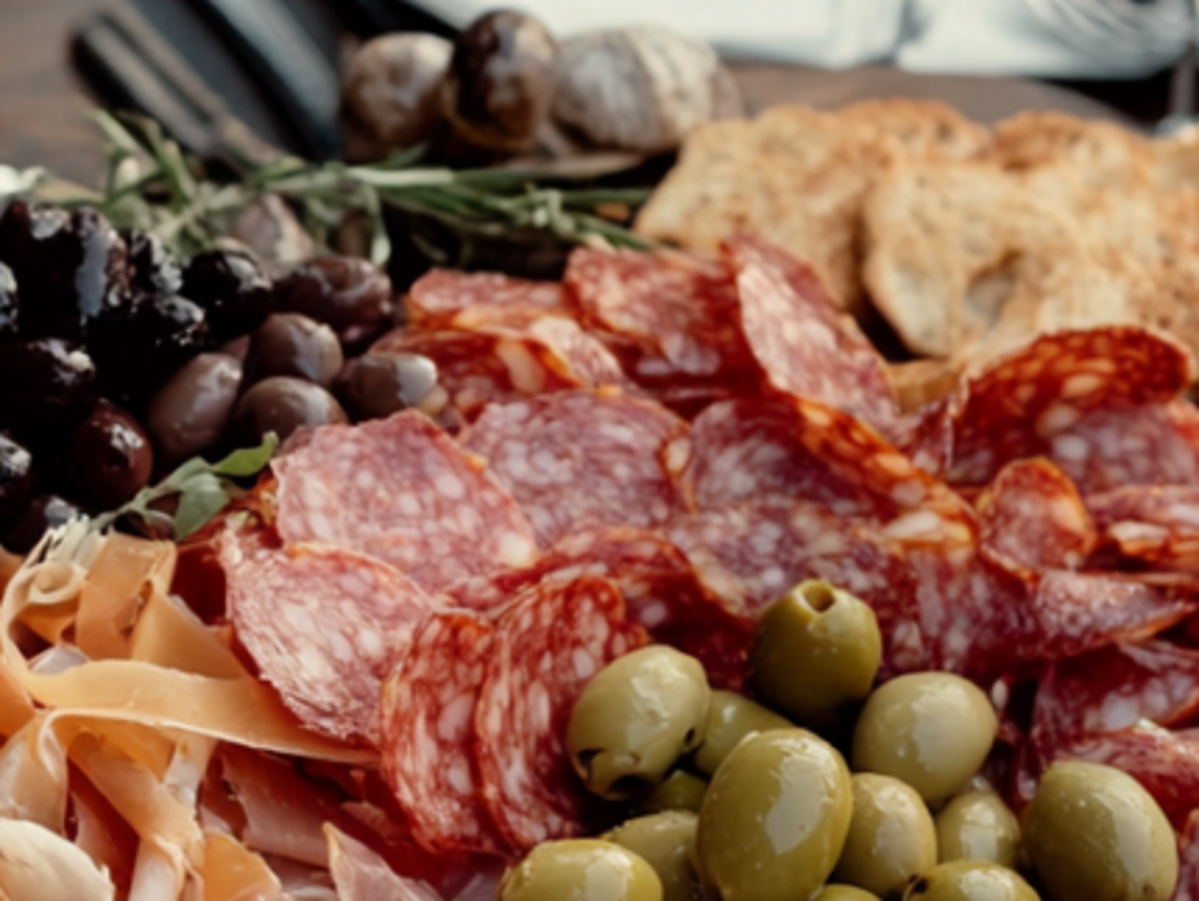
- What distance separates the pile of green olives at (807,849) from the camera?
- approx. 577 mm
